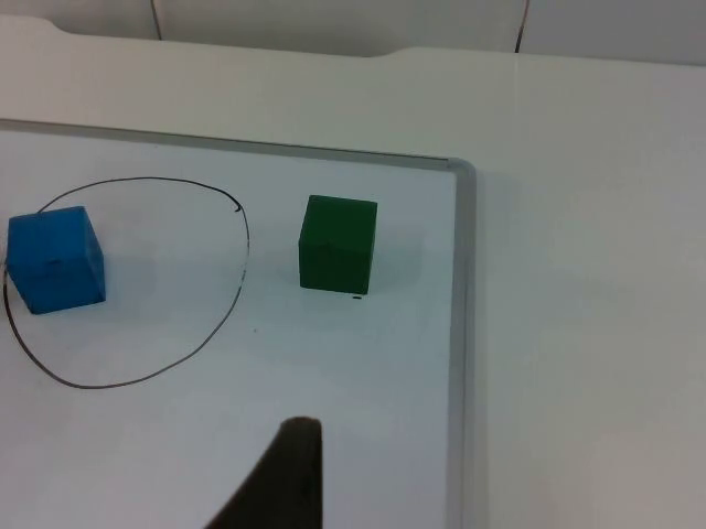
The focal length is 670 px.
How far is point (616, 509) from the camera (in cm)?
38.1
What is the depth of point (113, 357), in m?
0.444
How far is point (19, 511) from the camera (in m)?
0.376
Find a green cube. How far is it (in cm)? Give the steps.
Pixel: (339, 244)
Endpoints: (331, 290), (341, 198)
Size in the image = √((341 - 331)² + (290 - 198)²) = 93 px
Real size ≈ 6.6 cm
Distance = focal length · real size / size in the image = 670 · 6.6 / 93 = 47.5 cm
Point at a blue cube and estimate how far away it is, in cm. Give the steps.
Pixel: (55, 259)
Endpoints: (44, 211), (64, 308)
Size in the image = √((64 - 44)² + (308 - 211)²) = 99 px
Real size ≈ 6.7 cm
Distance = focal length · real size / size in the image = 670 · 6.7 / 99 = 45.3 cm
